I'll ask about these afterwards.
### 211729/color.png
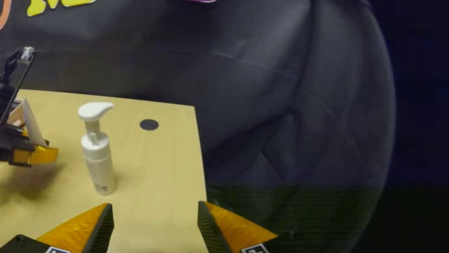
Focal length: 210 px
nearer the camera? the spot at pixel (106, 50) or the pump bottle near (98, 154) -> The pump bottle near (98, 154)
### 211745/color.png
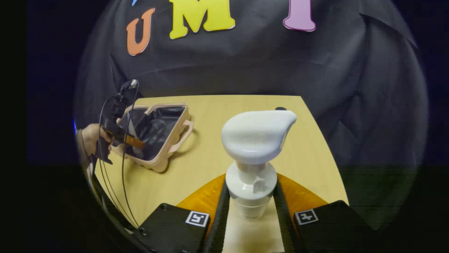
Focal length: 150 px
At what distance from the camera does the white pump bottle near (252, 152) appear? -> ~8.5 cm
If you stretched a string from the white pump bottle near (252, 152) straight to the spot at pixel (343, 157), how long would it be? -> ~128.8 cm
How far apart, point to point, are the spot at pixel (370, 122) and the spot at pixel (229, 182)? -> ~105.7 cm
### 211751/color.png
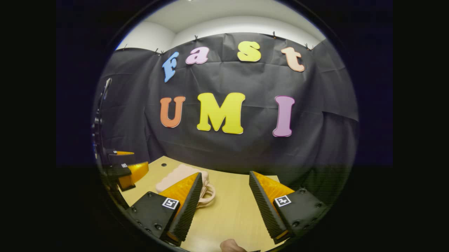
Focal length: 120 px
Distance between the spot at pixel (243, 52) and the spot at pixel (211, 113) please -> ~66.1 cm
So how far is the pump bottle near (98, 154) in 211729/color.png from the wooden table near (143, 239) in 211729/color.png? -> ~18.7 cm
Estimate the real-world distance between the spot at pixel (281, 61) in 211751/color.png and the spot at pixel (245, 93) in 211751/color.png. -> ~45.8 cm
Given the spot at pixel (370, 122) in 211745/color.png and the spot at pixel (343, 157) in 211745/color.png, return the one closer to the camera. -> The spot at pixel (370, 122) in 211745/color.png
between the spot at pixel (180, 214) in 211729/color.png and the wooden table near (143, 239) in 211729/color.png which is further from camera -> The spot at pixel (180, 214) in 211729/color.png
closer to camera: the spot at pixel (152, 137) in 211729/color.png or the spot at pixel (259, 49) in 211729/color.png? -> The spot at pixel (152, 137) in 211729/color.png
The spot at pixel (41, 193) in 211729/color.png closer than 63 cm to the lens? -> Yes
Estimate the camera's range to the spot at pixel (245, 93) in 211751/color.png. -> ~77.4 cm
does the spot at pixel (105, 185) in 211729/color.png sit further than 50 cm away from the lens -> No
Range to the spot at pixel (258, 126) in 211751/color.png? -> ~80.1 cm
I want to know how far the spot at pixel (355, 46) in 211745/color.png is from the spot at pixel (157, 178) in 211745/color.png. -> ~113.9 cm
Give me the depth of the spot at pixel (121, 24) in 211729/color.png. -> ~53.1 cm
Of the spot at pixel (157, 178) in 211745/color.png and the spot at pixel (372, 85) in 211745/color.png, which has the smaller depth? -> The spot at pixel (157, 178) in 211745/color.png
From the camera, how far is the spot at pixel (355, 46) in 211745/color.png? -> ~48.7 cm
